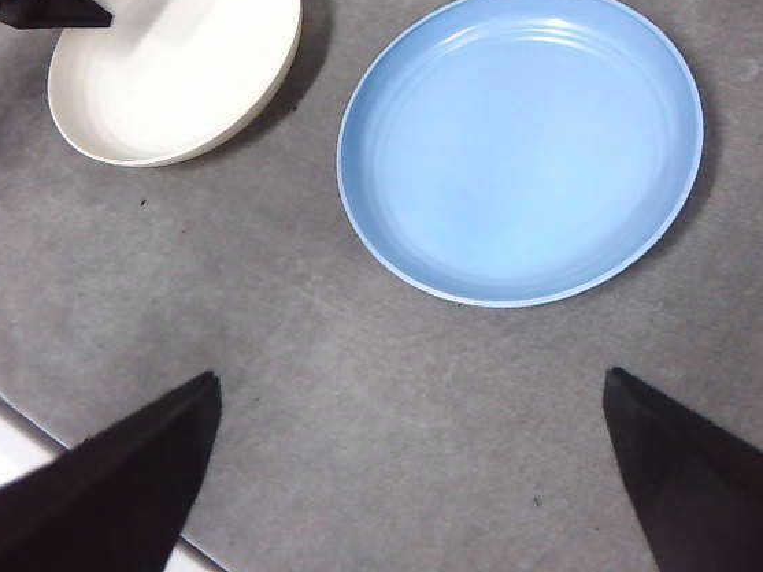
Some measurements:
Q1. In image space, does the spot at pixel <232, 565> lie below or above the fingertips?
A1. below

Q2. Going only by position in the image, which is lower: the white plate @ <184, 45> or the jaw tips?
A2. the jaw tips

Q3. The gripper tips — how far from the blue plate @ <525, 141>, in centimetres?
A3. 26.2

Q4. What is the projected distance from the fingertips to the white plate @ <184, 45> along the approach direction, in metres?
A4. 0.377

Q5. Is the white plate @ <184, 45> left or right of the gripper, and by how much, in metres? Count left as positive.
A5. 0.169

